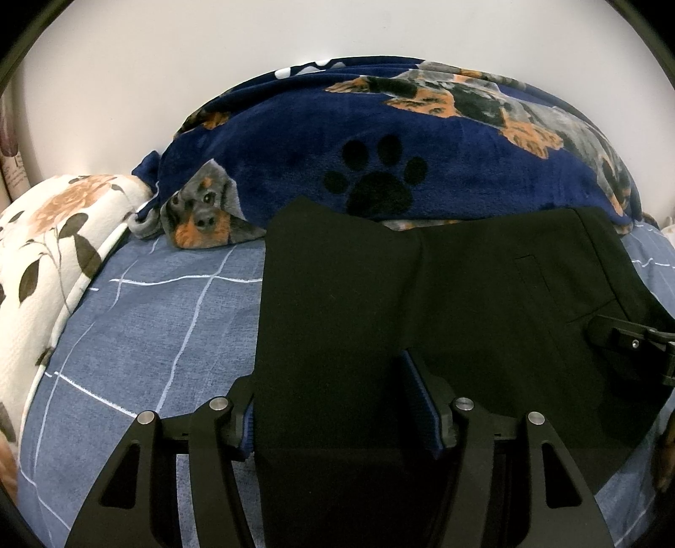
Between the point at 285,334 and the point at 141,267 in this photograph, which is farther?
the point at 141,267

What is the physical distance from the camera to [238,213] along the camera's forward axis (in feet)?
0.638

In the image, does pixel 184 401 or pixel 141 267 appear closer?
pixel 184 401

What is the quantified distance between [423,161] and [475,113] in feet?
0.265

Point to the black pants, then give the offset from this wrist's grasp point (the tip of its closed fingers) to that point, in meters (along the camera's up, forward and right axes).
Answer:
(422,304), offset (0.025, 0.003, 0.045)

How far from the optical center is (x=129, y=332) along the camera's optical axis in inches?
6.03

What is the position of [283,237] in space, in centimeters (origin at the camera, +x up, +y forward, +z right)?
(2.8, 14.8, -3.2)

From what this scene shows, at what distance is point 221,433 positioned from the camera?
0.064 metres

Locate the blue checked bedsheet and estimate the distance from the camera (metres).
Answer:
(160,320), 0.162 metres

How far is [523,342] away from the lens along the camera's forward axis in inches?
4.42

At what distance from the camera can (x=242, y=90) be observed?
226 millimetres

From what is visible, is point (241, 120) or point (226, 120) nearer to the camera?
point (241, 120)

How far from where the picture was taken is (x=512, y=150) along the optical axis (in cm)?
15.7

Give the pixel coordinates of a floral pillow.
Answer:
(50,244)

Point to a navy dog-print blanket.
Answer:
[422, 139]

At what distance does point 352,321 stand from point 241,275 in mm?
112

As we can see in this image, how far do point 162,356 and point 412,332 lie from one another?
157 mm

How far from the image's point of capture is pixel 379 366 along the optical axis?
11.0 centimetres

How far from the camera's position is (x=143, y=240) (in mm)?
248

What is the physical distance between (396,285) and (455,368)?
0.053m

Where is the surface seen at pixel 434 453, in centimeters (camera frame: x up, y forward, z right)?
(-4.9, 6.0, 2.8)
